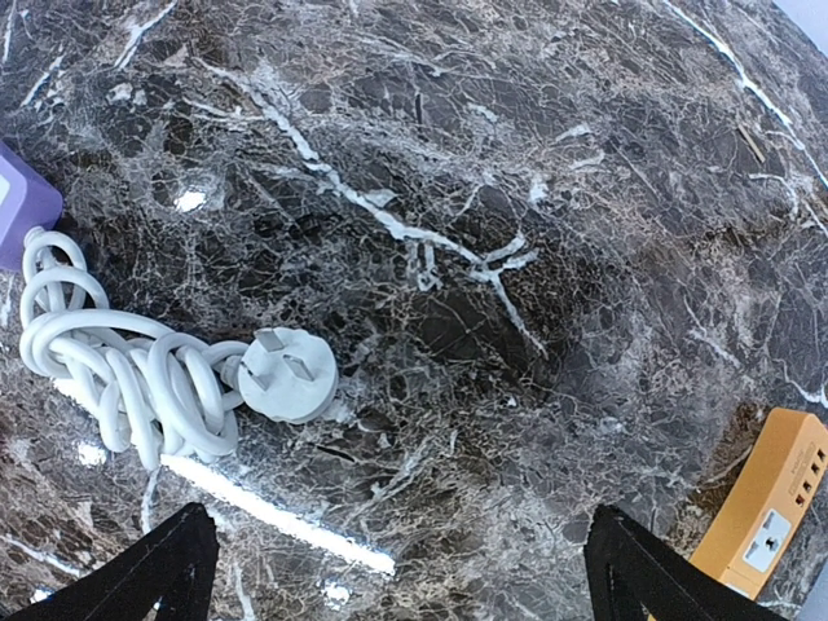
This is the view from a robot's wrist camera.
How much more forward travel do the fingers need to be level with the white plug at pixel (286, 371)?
About 5.7 cm.
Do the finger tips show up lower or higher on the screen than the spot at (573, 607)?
In the image, the finger tips appear higher than the spot at (573, 607).
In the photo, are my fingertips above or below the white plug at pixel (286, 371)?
The fingertips appear below the white plug at pixel (286, 371) in the photo.
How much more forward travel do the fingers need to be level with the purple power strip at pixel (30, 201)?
Roughly 9.9 cm ahead of the tips.
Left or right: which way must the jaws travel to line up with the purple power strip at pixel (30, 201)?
Left, I think.
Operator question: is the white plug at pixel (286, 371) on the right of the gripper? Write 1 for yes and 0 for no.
0
